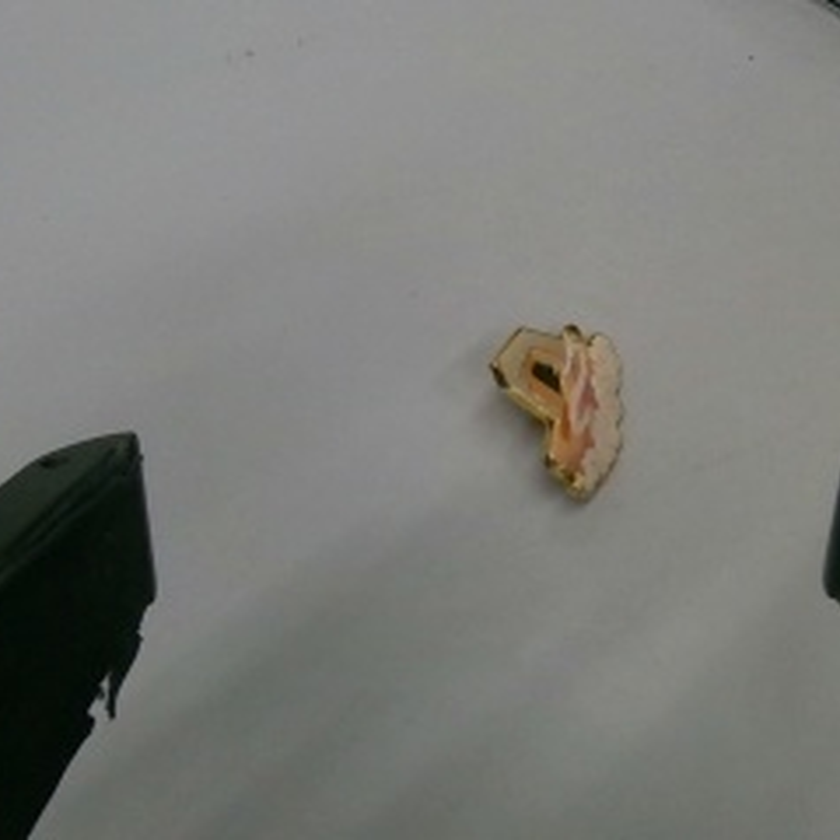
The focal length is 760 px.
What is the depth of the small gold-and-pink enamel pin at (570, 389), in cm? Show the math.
Real size ≈ 3.1 cm
Endpoints: (535, 331), (615, 463)
Size in pixels = √((615 − 535)² + (463 − 331)²) = 154 px
Distance = focal length × real size / size in pixels = 760 × 3.1 / 154 = 15.3 cm
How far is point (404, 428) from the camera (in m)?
0.157
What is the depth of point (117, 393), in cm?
15.7
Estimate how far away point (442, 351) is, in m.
0.166
